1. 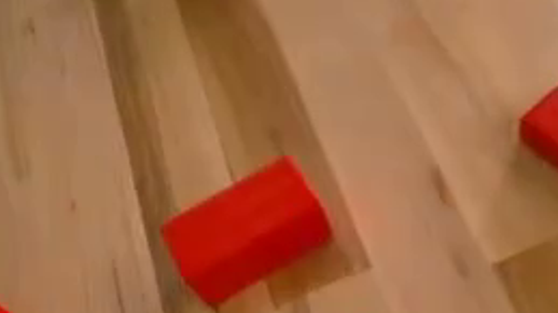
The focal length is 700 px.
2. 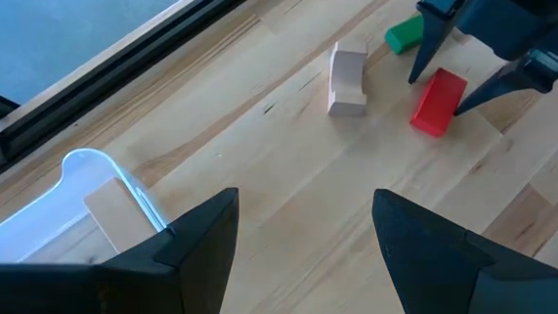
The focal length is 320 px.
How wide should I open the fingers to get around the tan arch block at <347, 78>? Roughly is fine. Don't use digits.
three centimetres
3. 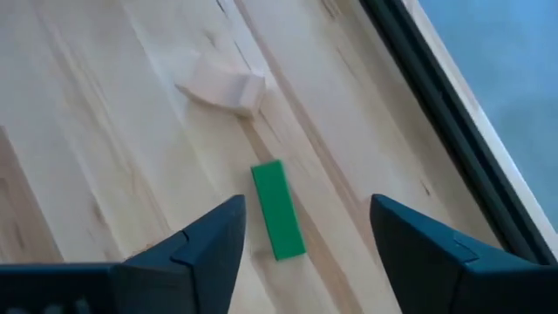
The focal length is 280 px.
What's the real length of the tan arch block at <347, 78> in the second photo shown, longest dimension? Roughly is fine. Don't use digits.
seven centimetres
